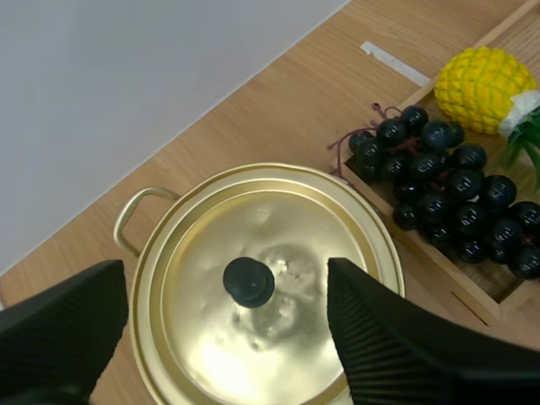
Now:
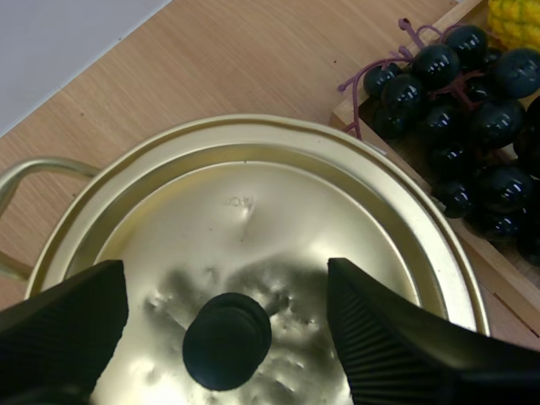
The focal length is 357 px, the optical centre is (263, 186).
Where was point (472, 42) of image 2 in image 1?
[417, 116]
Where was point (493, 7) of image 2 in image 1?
[436, 94]
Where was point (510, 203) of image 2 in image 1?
[437, 216]
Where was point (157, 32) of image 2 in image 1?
[218, 116]
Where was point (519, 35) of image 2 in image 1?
[452, 110]
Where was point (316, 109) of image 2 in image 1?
[323, 164]
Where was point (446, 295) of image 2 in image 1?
[382, 264]
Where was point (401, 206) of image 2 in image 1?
[356, 213]
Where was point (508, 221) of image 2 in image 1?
[444, 231]
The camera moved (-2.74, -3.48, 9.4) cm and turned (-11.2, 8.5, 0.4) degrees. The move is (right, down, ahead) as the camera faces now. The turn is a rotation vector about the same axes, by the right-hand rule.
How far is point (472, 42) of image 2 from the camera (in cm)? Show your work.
Same point in image 1: (417, 116)
Lens distortion: small
Without the rotation = (417, 116) rotated by (11.2, -8.5, -0.4) degrees = (364, 44)
Shift in x = 364 - 472 = -108 px
Pixels from centre = 364 - 263 = 101 px
Depth = (focal length * move right - pixels from centre * move ahead) / shift = (357 * (-2.74) - 101 * 9.4) / (-108) = (-978.18 - 949.4) / (-108) = -1927.58 / (-108) = 17.8 cm
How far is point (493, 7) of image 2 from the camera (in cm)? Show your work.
Same point in image 1: (436, 94)
Lens distortion: small
Without the rotation = (436, 94) rotated by (11.2, -8.5, -0.4) degrees = (383, 22)
Shift in x = 383 - 493 = -110 px
Pixels from centre = 383 - 263 = 120 px
Depth = (focal length * move right - pixels from centre * move ahead) / shift = (357 * (-2.74) - 120 * 9.4) / (-110) = (-978.18 - 1128) / (-110) = -2106.18 / (-110) = 19.1 cm
